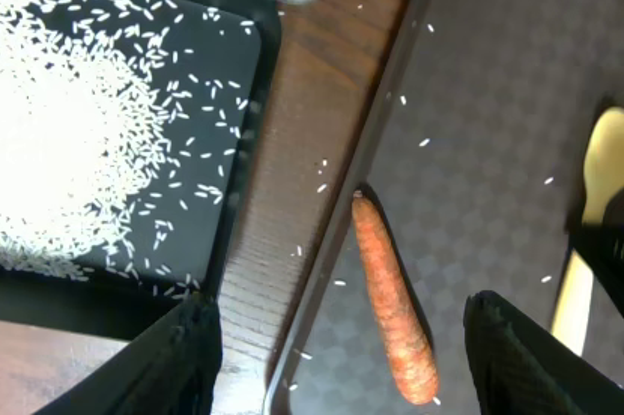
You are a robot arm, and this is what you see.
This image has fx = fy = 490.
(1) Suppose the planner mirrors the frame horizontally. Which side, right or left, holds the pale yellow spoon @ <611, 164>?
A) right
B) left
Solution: B
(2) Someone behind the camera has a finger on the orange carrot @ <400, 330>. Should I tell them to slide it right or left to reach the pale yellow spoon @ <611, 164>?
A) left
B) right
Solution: B
